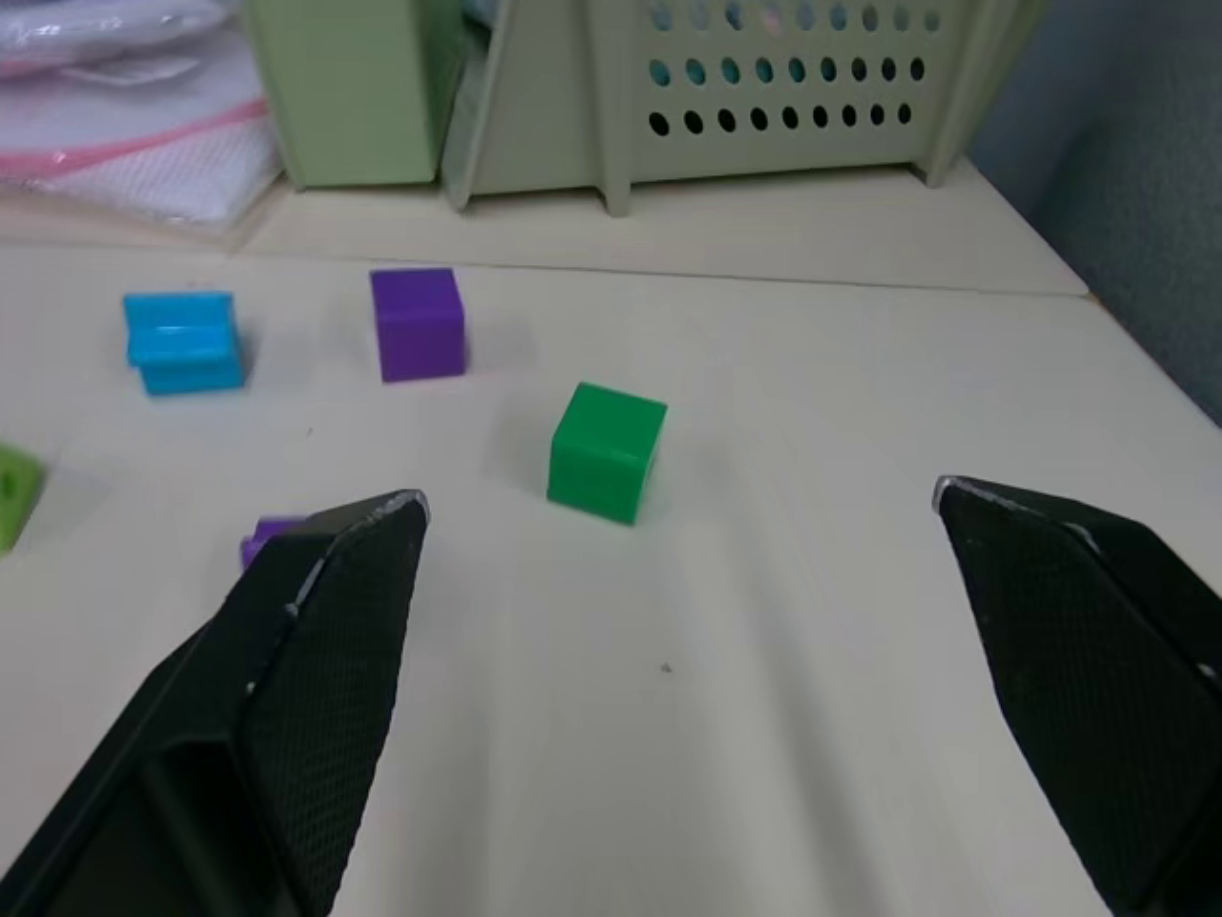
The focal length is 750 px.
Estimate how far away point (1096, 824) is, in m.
0.07
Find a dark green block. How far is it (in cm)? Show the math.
Position in the image: (608, 453)
Endpoints: (585, 511), (619, 392)
Size in pixels = sqrt((619 - 585)^2 + (511 - 392)^2) = 124 px
Physical size ≈ 3.7 cm
Distance = focal length * physical size / size in pixels = 750 * 3.7 / 124 = 22.4 cm
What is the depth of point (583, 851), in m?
0.16
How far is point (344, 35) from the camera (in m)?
0.30
